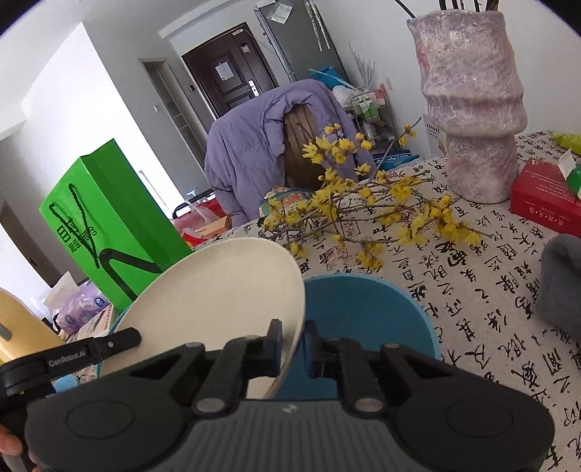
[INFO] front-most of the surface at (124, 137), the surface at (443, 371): the surface at (443, 371)
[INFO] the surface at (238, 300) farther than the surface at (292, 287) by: 3.4 cm
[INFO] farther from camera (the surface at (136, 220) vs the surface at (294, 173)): the surface at (294, 173)
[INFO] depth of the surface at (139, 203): 36.2 cm
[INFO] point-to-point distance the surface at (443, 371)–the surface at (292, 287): 10.7 cm
